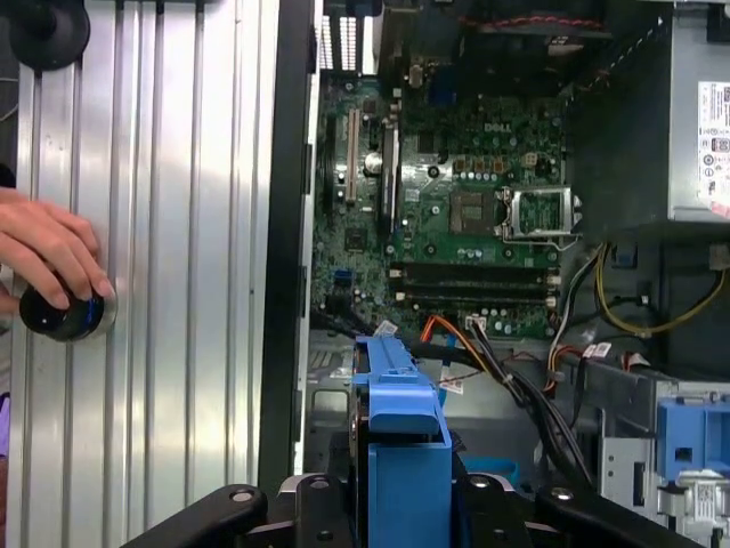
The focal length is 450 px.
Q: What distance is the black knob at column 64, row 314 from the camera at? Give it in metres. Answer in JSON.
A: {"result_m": 0.389}
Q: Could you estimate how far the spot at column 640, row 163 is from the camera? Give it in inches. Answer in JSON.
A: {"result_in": 12.9}
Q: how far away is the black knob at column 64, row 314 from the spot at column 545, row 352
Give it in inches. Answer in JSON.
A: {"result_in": 17.3}
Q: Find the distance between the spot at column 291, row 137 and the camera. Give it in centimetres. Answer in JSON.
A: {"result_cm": 27.5}
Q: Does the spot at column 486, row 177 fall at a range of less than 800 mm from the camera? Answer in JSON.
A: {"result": true}
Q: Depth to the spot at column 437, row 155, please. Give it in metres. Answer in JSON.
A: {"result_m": 0.434}
